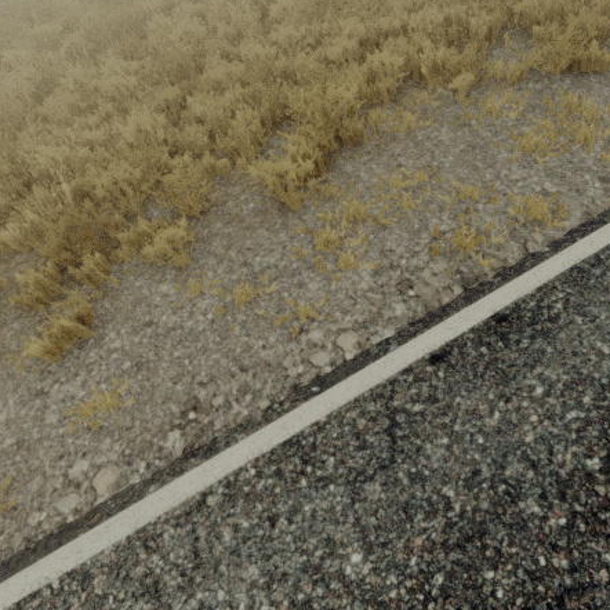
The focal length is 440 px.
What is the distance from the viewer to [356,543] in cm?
266

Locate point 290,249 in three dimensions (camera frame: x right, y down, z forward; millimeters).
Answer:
(-118, -539, 4096)

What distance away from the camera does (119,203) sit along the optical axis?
5.39m

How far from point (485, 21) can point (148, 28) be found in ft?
20.2

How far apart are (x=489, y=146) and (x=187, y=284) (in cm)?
350

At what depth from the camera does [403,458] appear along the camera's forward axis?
285cm

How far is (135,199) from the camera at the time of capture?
5063 millimetres

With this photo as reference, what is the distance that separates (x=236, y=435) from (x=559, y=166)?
12.9ft

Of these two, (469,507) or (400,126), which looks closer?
(469,507)

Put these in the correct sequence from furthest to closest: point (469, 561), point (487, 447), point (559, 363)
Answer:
point (559, 363) → point (487, 447) → point (469, 561)

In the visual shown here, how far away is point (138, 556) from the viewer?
2.94 m

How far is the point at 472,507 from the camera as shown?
2606 mm

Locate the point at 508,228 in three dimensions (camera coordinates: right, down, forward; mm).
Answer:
(1881, -713, 3861)

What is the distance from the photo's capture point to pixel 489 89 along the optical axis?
16.8 feet

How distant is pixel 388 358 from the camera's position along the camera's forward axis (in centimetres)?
329

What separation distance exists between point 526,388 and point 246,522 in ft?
6.47

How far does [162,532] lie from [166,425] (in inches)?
30.2

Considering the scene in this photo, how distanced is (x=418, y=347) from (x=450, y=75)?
411 centimetres

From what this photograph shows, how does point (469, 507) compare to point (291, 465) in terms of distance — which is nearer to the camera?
point (469, 507)

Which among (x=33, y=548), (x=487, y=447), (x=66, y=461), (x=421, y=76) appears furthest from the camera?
(x=421, y=76)

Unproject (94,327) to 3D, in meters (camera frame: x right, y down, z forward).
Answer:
(-1.91, 0.18, 4.28)

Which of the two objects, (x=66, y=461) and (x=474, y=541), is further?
(x=66, y=461)

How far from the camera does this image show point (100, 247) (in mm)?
4657
